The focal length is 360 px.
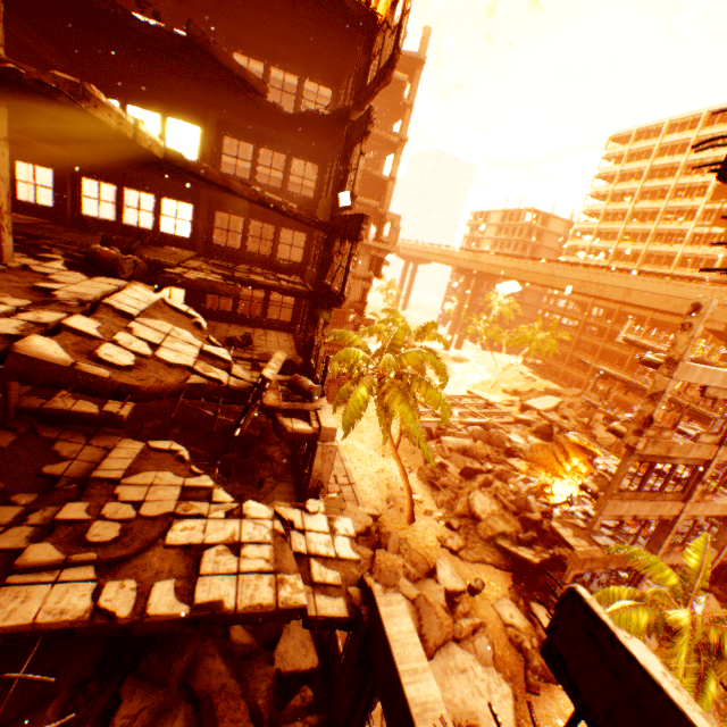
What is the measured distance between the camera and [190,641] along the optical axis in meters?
5.64

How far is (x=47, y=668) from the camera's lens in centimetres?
545

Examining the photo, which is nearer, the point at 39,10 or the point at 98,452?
the point at 98,452

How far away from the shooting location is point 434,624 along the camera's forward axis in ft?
45.3

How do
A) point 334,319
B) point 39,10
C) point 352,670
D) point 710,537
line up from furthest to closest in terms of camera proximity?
point 334,319 > point 710,537 > point 39,10 > point 352,670

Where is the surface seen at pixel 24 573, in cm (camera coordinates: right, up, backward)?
(-441, -272, -472)

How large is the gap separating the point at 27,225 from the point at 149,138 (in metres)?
8.21

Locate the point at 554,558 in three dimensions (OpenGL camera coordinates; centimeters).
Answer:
(1075, -1094, -2042)

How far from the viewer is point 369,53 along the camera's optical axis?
1120cm

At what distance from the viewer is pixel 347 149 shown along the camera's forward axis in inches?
476

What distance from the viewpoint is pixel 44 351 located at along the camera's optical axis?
3.96 metres

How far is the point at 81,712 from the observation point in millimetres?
5047

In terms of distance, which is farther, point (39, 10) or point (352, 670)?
point (39, 10)

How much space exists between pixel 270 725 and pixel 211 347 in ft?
20.6

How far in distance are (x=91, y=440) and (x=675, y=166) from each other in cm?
7226

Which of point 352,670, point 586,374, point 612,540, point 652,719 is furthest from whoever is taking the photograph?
point 586,374

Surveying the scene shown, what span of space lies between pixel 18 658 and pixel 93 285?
604 centimetres

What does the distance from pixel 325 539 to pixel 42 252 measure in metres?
9.25

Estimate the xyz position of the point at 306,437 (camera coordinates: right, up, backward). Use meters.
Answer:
(-1.57, -2.04, -9.95)

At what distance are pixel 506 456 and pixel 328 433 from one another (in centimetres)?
2656

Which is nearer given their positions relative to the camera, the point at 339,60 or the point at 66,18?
the point at 66,18

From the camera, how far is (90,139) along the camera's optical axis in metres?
7.79

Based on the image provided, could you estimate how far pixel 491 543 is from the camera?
20875 mm
